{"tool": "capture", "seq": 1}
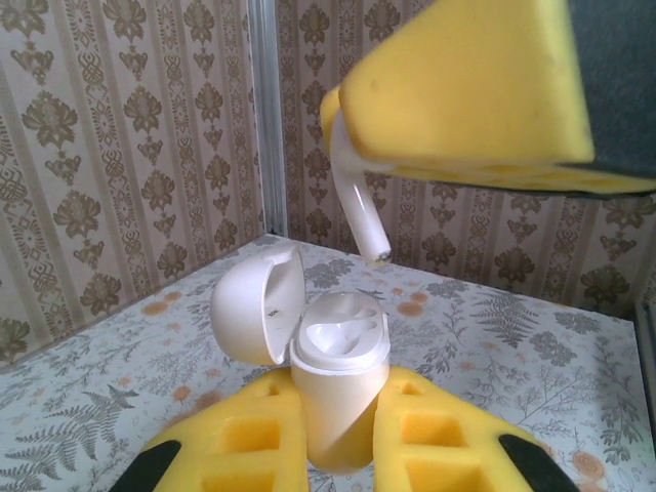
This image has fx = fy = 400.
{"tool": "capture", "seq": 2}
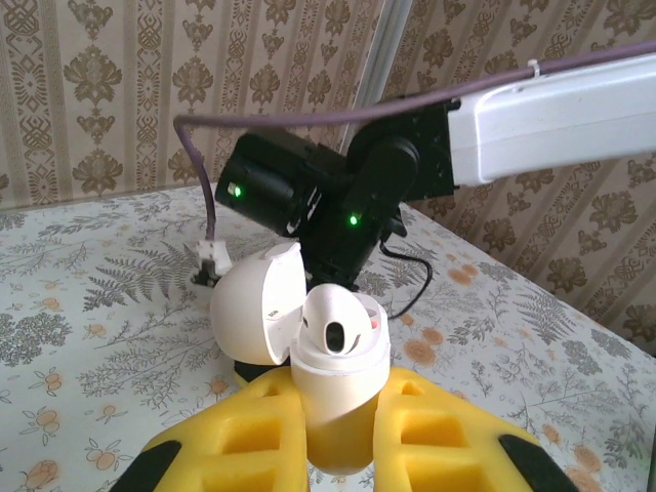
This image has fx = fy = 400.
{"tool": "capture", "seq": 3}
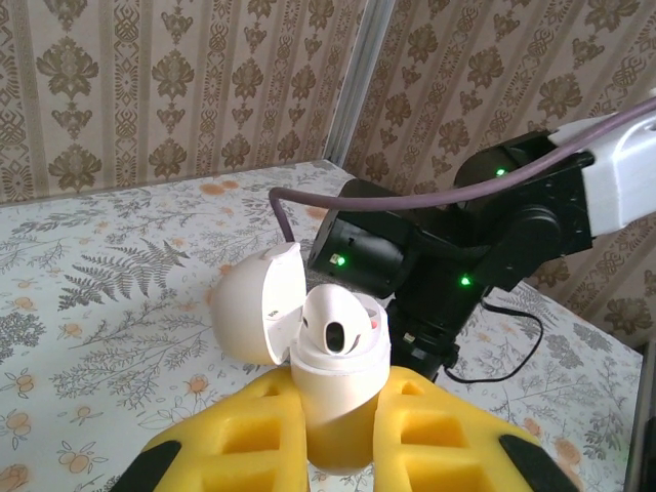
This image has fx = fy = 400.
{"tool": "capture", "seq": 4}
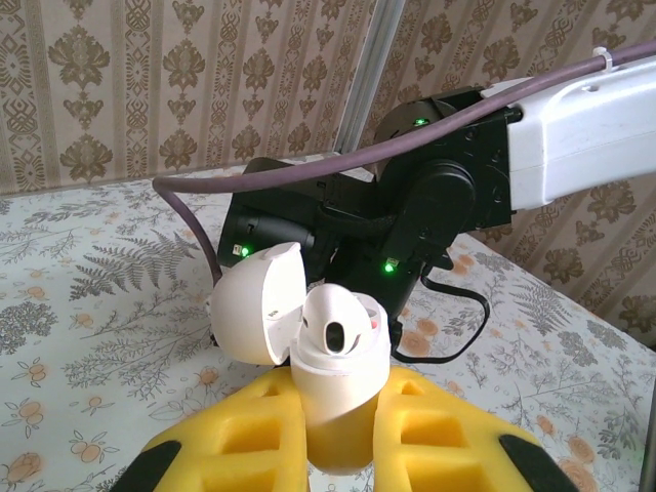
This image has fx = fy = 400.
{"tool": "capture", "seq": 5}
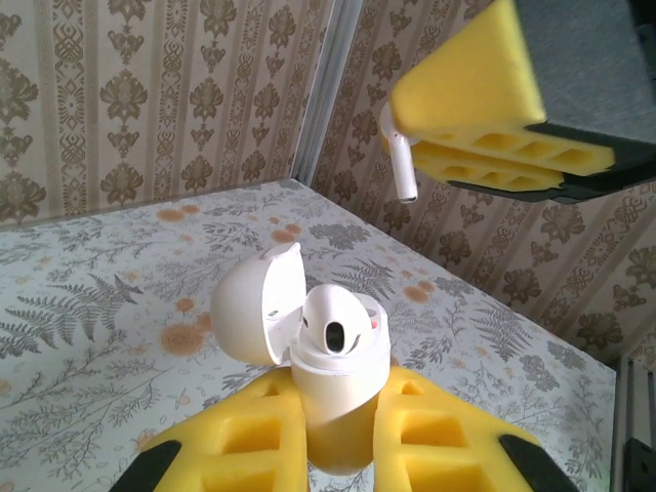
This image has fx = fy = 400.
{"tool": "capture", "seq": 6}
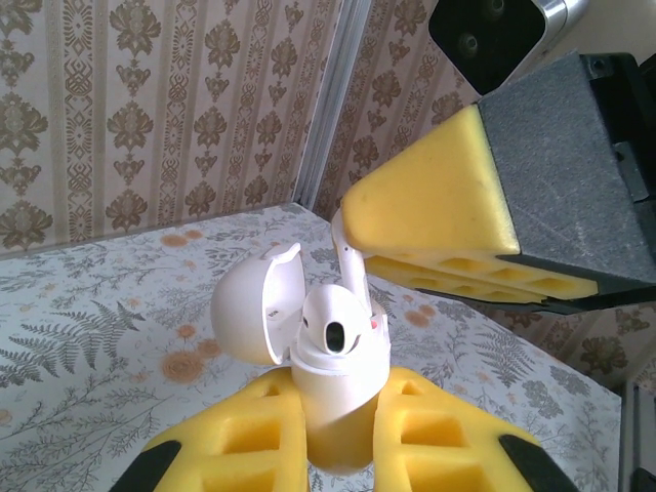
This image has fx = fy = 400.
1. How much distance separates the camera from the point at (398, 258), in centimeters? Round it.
Depth: 10 cm.
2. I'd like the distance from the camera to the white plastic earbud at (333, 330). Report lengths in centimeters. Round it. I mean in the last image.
The white plastic earbud at (333, 330) sits about 8 cm away.
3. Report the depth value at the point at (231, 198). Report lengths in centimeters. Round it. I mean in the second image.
29 cm from the camera.
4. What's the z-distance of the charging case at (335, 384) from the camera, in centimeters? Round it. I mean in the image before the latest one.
7 cm, roughly.
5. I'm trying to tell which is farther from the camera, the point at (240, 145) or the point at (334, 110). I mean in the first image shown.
It would be the point at (240, 145).
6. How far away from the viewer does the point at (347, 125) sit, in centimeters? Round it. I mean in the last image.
The point at (347, 125) sits about 88 cm away.
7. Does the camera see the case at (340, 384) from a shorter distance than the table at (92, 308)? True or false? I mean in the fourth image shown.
true
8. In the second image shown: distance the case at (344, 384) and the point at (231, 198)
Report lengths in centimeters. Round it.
Roughly 23 cm in a straight line.
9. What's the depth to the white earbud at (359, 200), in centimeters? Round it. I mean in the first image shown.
That's 8 cm.
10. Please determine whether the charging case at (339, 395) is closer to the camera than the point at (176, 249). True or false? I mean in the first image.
true
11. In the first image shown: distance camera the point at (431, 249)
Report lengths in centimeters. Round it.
The camera is 80 cm from the point at (431, 249).
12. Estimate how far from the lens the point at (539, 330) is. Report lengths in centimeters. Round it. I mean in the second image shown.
It's 59 cm away.
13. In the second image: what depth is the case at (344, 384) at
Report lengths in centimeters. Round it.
About 7 cm from the camera.
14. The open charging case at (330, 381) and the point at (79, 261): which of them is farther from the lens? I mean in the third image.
The farther one is the point at (79, 261).
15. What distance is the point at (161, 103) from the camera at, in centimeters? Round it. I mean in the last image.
60 cm, roughly.
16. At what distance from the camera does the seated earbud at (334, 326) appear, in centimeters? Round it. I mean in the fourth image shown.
I'd say 8 cm.
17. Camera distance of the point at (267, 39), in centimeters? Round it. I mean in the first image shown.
80 cm.
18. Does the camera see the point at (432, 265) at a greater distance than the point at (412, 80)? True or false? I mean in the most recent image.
false
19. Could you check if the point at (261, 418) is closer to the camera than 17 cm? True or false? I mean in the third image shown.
true
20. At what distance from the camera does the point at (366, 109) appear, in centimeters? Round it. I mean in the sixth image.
Roughly 84 cm.
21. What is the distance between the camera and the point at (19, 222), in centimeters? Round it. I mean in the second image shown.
That's 48 cm.
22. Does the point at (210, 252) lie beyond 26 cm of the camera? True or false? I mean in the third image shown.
true
